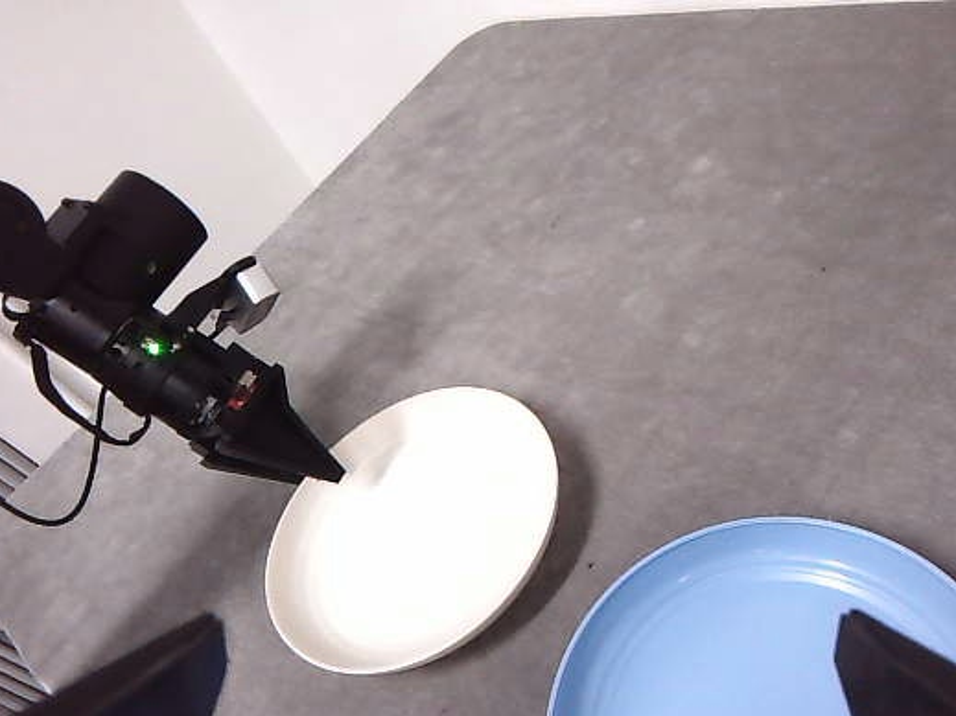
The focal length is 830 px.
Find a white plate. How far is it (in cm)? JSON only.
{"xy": [417, 534], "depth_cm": 51.5}
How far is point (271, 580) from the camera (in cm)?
51.2
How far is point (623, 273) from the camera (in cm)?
59.3
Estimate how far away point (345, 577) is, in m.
0.517
